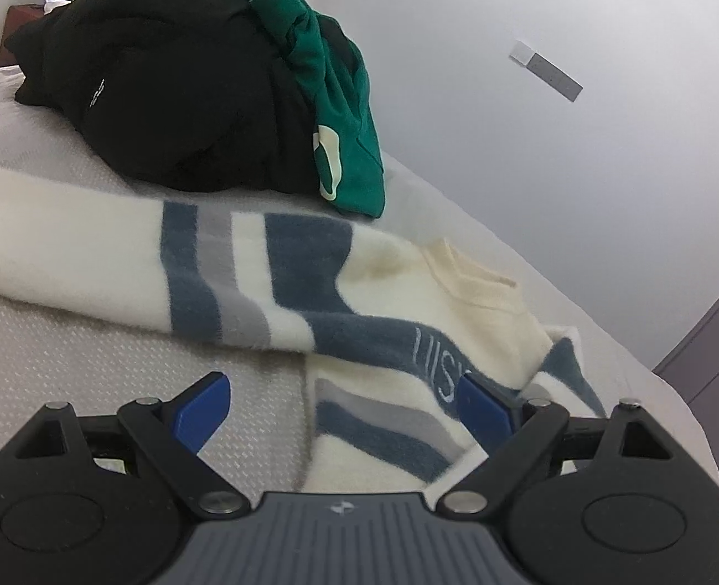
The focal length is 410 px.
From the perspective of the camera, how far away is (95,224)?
0.294 m

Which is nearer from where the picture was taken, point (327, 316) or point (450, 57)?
point (327, 316)

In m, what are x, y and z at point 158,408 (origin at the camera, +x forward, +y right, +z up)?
(0.095, -0.052, -0.030)

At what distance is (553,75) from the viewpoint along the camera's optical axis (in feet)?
5.018

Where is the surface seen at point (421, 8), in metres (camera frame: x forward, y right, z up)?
(1.585, 0.298, 1.319)

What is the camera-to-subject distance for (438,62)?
1677 millimetres

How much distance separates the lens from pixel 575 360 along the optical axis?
526 mm

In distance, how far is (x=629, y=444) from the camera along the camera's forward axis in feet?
0.264

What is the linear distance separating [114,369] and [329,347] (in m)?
0.172

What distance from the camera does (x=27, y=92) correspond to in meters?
0.356

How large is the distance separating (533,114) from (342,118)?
4.877ft

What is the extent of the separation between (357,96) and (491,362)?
413mm

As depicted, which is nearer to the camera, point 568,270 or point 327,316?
point 327,316

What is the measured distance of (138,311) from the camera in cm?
27.1

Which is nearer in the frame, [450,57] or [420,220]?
[420,220]

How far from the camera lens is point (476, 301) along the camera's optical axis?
558 millimetres

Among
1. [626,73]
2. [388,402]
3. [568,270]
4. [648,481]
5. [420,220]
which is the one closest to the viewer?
[648,481]

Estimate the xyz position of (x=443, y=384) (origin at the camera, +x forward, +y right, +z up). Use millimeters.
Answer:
(404, 84, -93)

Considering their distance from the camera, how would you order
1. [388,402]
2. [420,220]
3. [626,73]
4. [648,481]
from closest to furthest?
[648,481]
[388,402]
[420,220]
[626,73]

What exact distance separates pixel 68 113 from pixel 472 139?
5.678 feet

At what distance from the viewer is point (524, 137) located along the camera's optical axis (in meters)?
1.696

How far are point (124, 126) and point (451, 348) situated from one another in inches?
17.16

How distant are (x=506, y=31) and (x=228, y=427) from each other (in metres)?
1.936
